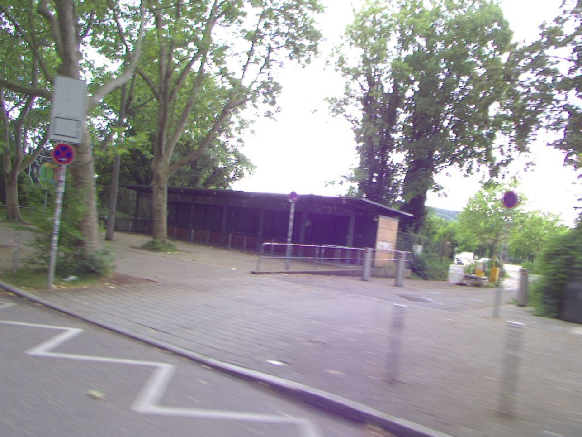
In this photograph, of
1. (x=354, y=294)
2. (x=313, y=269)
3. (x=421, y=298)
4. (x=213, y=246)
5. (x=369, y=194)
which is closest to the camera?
(x=354, y=294)

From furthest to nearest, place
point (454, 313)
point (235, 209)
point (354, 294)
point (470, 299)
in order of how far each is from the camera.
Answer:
point (235, 209) > point (470, 299) > point (354, 294) > point (454, 313)

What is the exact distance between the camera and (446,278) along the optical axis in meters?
28.5

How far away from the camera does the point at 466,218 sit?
4891 cm

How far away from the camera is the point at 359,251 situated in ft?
65.0

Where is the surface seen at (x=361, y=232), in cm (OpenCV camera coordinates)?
(377, 69, 2340)

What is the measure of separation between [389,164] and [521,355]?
25.5 metres

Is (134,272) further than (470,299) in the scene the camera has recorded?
No

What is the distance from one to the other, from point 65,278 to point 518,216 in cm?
4825

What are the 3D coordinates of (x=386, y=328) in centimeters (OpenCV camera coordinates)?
(177, 196, 806)

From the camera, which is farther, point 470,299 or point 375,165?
point 375,165

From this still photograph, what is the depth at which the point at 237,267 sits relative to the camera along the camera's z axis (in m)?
16.5

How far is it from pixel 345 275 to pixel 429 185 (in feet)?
45.7

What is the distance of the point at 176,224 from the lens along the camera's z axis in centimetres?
3290

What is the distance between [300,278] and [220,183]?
26.6 m

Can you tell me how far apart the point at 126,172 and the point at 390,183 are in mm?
27912

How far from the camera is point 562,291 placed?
439 inches

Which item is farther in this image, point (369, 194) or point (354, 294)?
point (369, 194)

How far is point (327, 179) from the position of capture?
116ft

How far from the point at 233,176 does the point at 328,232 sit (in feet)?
71.1

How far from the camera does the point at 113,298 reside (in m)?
8.89

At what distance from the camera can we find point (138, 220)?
30059 mm

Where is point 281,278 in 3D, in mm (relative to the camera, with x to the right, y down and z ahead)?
(-293, 1833, 14095)
